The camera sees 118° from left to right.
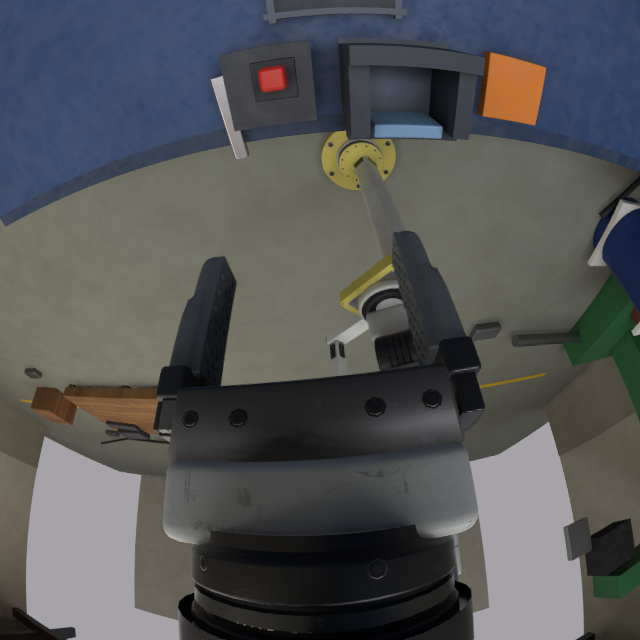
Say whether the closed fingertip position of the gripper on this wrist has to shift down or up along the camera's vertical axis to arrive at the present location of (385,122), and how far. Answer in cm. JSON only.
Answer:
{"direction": "up", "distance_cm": 29.7}

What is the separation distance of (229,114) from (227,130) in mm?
34

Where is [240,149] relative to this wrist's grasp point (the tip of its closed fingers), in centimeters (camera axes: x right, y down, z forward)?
(-15.1, -30.6, 40.2)

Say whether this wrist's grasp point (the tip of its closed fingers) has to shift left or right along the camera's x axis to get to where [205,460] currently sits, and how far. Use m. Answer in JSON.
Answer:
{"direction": "left", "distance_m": 0.022}

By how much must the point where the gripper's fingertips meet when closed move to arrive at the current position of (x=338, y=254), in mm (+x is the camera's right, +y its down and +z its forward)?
(118, -375, 1744)

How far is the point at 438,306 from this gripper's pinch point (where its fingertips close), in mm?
59

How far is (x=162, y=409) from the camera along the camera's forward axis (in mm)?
81

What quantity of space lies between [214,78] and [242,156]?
171 millimetres

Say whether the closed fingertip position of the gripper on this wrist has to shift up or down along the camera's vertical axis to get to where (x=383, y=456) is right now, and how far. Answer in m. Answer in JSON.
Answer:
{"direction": "down", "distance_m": 0.054}

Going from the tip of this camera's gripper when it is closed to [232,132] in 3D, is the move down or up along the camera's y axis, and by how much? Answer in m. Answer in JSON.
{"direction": "up", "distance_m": 0.330}

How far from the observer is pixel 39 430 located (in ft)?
16.54

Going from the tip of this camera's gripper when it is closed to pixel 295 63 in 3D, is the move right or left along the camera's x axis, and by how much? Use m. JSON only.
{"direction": "left", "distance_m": 0.033}

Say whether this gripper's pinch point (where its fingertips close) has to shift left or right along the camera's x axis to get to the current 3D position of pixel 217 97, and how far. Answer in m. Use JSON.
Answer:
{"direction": "left", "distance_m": 0.181}

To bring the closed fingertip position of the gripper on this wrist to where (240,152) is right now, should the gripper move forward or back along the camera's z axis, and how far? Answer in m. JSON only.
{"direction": "forward", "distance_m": 0.407}

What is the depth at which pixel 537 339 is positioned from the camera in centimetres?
252.7

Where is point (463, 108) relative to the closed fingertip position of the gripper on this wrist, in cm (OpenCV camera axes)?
(23.1, -30.7, 24.6)

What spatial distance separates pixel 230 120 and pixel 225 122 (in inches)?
0.41

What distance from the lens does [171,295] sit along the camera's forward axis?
81.30 inches

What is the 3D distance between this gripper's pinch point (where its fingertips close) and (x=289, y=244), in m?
1.73

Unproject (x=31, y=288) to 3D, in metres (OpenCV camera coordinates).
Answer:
(-2.472, -0.270, 1.836)
